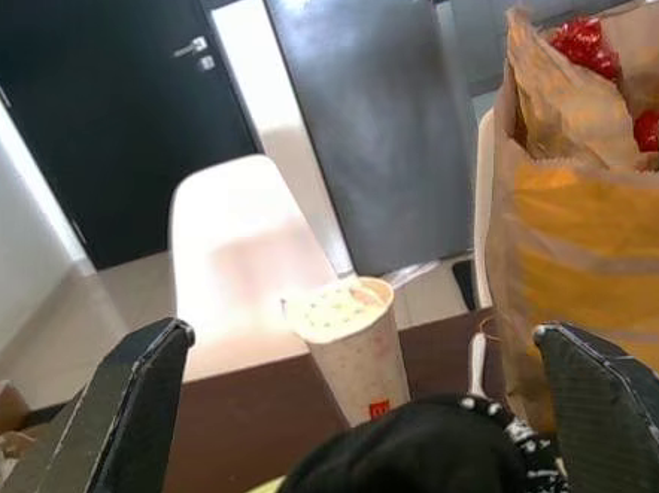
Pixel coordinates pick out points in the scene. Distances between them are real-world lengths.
* **range the point at (452, 329) to the point at (151, 370):** 55.0 centimetres.
* **range the point at (628, 487) to the point at (612, 371):** 1.6 centimetres.
* **range the point at (616, 270) to the point at (643, 134):** 12.8 centimetres.
* **deeper of the point at (151, 370) and the point at (616, 270):** The point at (616, 270).
